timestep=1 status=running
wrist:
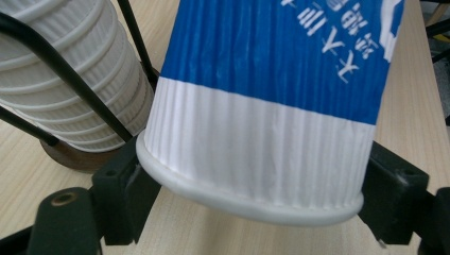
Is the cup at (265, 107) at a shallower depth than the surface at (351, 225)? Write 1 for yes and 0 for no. 1
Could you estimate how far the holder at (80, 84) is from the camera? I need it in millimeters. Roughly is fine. 105
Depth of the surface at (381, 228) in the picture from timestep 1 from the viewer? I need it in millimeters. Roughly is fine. 66
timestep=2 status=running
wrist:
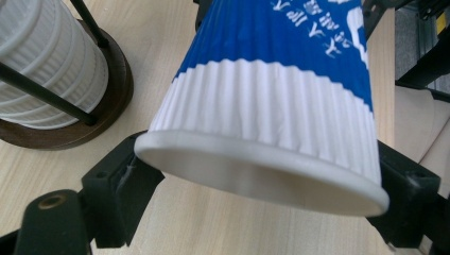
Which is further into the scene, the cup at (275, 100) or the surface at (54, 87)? surface at (54, 87)
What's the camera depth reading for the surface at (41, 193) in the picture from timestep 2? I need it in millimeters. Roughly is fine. 162
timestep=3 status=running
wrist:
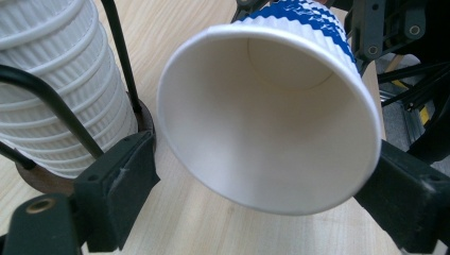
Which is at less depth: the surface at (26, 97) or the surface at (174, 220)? surface at (26, 97)
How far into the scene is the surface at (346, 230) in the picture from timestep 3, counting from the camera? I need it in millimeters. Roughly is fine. 197
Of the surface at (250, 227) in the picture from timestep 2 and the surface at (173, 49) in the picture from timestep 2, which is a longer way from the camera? surface at (173, 49) in the picture from timestep 2
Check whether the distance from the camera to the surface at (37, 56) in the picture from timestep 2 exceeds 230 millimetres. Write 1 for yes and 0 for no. 0
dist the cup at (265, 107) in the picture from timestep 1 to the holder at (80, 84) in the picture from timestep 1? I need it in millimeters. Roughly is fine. 95
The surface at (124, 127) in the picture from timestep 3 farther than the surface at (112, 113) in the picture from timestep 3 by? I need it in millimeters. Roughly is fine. 24
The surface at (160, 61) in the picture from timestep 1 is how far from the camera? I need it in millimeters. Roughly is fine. 232
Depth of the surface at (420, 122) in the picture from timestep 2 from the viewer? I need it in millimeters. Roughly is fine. 278
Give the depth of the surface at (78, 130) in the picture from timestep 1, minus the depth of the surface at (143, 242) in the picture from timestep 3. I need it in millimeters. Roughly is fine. -28
